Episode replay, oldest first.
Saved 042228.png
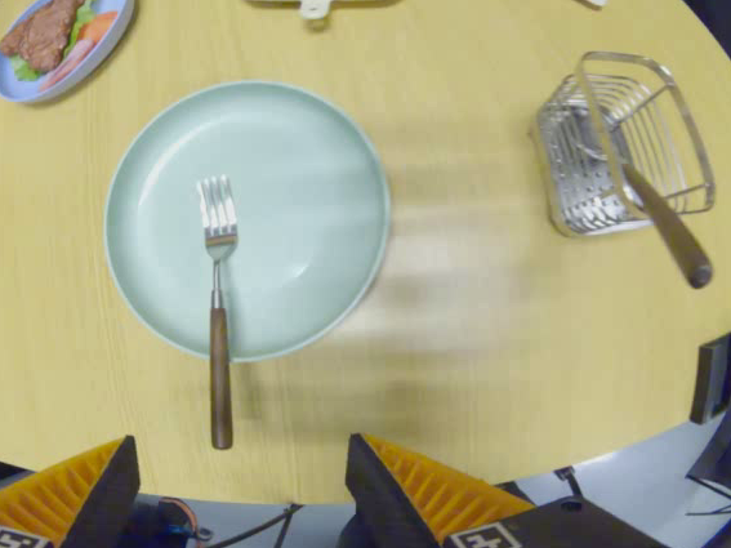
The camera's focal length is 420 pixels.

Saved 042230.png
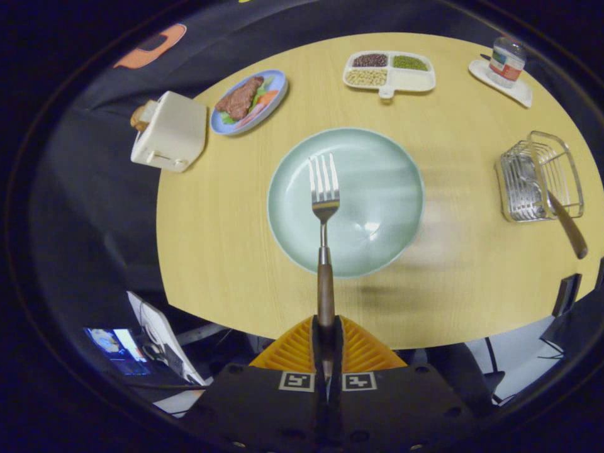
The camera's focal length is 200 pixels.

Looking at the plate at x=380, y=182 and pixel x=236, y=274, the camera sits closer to the plate at x=380, y=182.
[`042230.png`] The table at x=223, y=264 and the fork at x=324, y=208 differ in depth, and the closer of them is the fork.
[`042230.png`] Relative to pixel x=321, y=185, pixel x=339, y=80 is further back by 3.8 inches.
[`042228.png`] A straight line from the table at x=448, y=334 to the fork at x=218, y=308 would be 5.9 inches long.
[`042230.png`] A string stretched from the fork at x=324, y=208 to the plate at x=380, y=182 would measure 4.3 inches.
